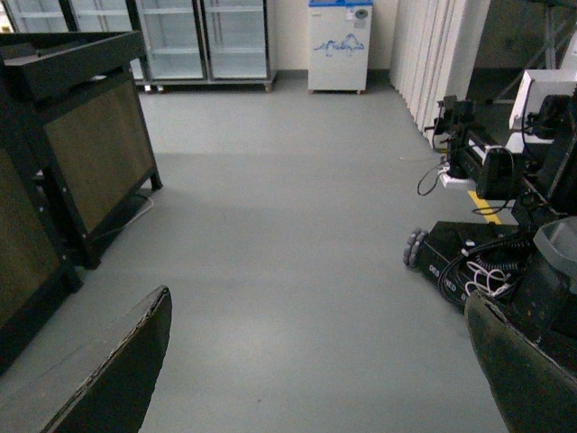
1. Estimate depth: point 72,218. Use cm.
118.3cm
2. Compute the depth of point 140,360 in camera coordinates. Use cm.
8.2cm
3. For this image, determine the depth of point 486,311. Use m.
0.089m
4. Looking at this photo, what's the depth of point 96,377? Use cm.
6.7cm
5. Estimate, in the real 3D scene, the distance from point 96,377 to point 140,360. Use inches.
0.6in
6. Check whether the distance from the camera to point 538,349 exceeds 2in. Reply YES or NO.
YES
